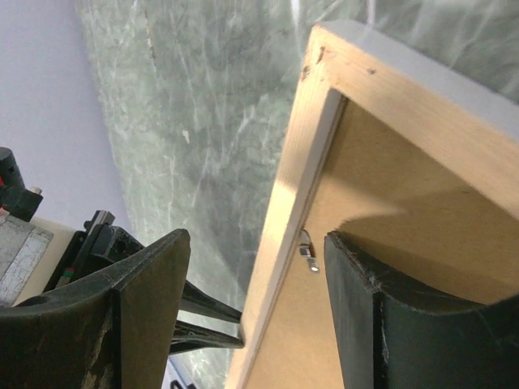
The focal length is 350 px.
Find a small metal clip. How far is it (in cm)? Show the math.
Position in the image: (306, 251)
Edges: (300, 231), (312, 272)
Size in the image = √((312 - 300)² + (272 - 231)²) = 43 px
Real size ≈ 2.1 cm
Distance = focal length × real size / size in the image = 350 × 2.1 / 43 = 17.1 cm
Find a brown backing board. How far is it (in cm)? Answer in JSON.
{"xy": [392, 198], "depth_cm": 12.4}
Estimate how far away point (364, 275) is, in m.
0.093
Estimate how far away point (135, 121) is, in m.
0.394
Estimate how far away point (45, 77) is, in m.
0.495
